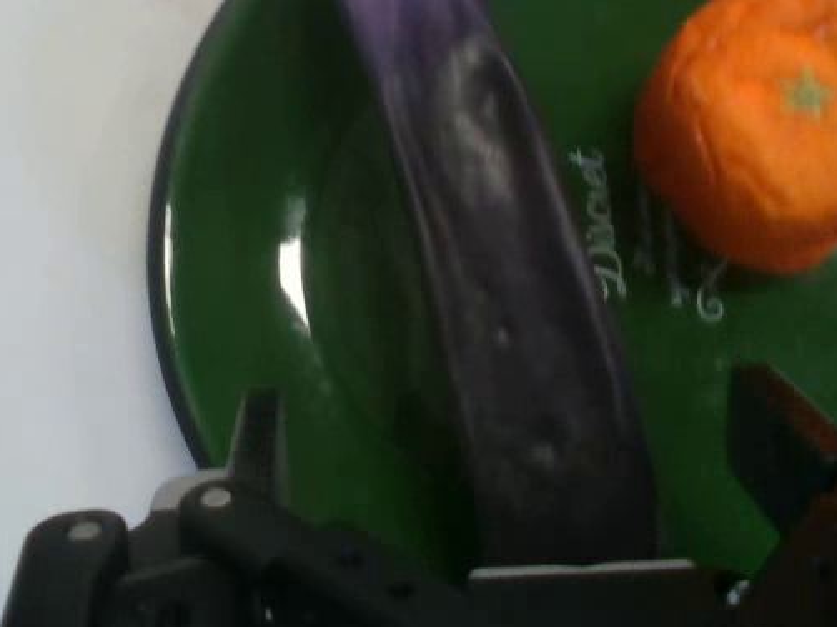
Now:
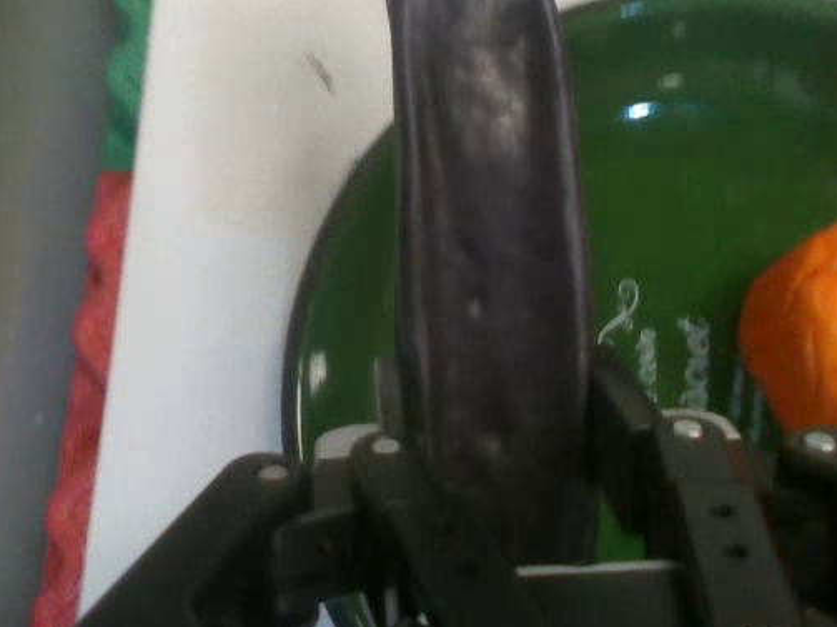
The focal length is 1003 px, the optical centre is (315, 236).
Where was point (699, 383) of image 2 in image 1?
[603, 216]
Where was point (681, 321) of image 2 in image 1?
[573, 156]
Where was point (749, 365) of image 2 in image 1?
[651, 184]
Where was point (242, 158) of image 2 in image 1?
[82, 86]
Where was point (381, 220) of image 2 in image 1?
[232, 112]
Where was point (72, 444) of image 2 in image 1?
hidden
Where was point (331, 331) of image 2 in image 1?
[201, 243]
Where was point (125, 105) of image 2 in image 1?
hidden
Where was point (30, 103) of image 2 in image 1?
out of view
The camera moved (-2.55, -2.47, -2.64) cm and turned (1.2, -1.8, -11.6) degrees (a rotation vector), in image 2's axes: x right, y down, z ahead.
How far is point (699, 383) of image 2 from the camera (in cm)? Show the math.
Match in image 1: (603, 216)
Lens distortion: small
With the camera's turn undone = (603, 216) rotated by (-1.2, 1.8, 11.6) degrees = (633, 299)
Shift in y = 299 - 383 = -84 px
Pixels from centre = 299 - 236 = 63 px
Depth = (focal length * move down - pixels from centre * move ahead) / shift = (1003 * (-2.47) - 63 * (-2.64)) / (-84) = (-2477.41 - (-166.32)) / (-84) = -2311.09 / (-84) = 27.5 cm
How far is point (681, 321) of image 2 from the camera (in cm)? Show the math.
Match in image 1: (573, 156)
Lens distortion: small
With the camera's turn undone = (573, 156) rotated by (-1.2, 1.8, 11.6) degrees = (615, 233)
Shift in y = 233 - 321 = -88 px
Pixels from centre = 233 - 236 = -3 px
Depth = (focal length * move down - pixels from centre * move ahead) / shift = (1003 * (-2.47) - (-3) * (-2.64)) / (-88) = (-2477.41 - 7.92) / (-88) = -2485.33 / (-88) = 28.2 cm
